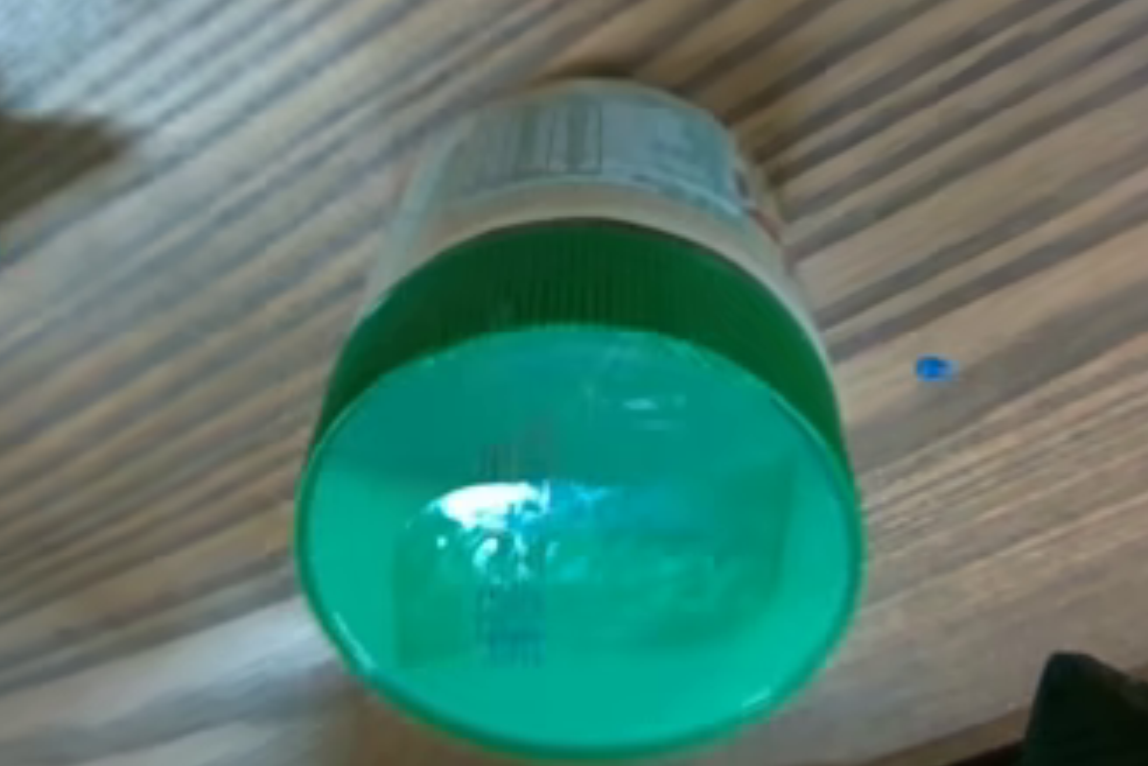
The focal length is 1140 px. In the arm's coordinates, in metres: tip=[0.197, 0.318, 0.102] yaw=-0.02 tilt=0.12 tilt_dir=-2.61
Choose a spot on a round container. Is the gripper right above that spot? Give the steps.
Round container: pixel (579, 519)
Going straight down, the gripper lands at: (511, 466)
Error right in the picture ≈ 0.007 m
Error up in the picture ≈ -0.006 m
Picture right, in the arm's axes = (cos(yaw), sin(yaw)) = (cos(-0.02), sin(-0.02)) = (1.000, -0.020)
Picture up, in the arm's axes = (-sin(yaw), cos(yaw)) = (0.020, 1.000)
Move = error right · picture right + error up · picture up = 0.007 · (1.000, -0.020) + (-0.006) · (0.020, 1.000) = (0.007, -0.006) m
Target = tip + move = (0.197, 0.318) + (0.007, -0.006) = (0.204, 0.312) m
Distance to move = √(0.007² + (-0.006)²) = 0.009 m
Lined up (within 0.02 m)? 0.009 < 0.02, so yes
